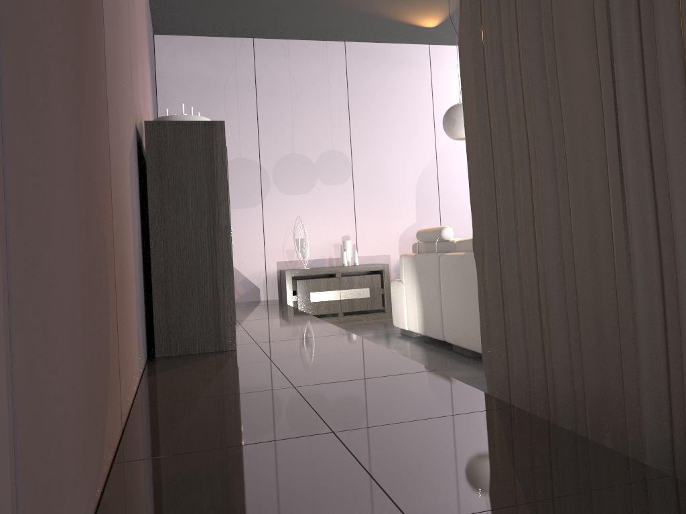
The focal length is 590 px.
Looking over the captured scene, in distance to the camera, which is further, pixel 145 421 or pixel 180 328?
pixel 180 328

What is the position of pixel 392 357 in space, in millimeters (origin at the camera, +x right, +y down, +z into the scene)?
(197, 513, 2338)

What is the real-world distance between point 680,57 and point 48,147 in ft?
3.93

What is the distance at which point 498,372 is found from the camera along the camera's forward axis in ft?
6.34

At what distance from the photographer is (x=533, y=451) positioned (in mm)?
1229

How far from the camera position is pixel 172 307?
2692 millimetres

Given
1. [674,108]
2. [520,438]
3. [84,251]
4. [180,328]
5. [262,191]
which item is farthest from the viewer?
[262,191]

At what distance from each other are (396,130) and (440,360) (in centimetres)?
345

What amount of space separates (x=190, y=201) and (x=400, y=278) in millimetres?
2450

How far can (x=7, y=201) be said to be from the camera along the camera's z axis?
0.62 m

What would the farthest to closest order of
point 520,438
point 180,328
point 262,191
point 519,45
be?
point 262,191, point 180,328, point 519,45, point 520,438

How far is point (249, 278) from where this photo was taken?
20.0 ft

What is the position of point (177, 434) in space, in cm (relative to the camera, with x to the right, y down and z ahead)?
(-42, 52, 149)

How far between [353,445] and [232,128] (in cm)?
517

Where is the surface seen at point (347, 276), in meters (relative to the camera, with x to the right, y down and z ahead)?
(0.04, 0.49, 6.06)

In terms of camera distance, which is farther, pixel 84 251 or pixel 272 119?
pixel 272 119

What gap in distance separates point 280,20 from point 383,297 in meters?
2.95

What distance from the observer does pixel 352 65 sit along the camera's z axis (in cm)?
651

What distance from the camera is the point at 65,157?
963mm

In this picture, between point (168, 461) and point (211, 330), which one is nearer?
point (168, 461)

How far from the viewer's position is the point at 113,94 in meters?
1.77

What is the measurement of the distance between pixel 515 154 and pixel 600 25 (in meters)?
0.48

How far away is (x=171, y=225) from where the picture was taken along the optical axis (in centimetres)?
271
